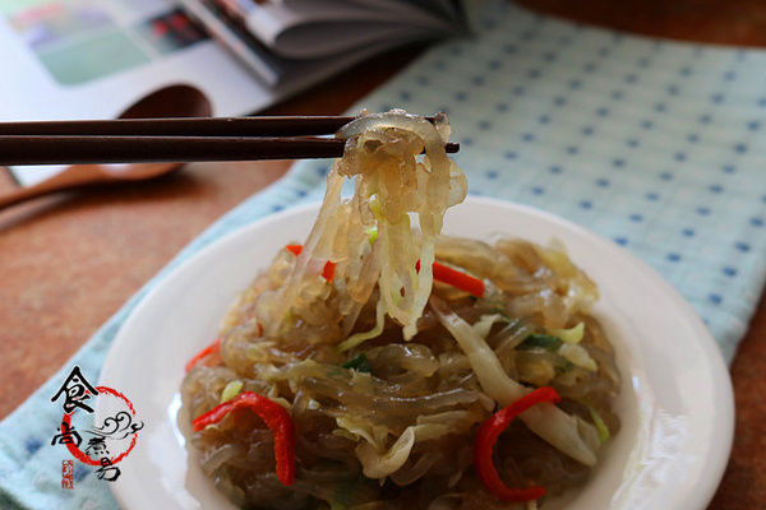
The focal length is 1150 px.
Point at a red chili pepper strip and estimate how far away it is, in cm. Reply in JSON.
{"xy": [492, 437], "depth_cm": 35.9}
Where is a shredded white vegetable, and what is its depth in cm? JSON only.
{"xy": [513, 390], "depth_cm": 36.4}
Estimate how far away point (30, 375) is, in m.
0.45
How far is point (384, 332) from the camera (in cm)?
38.1
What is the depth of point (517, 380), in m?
0.37
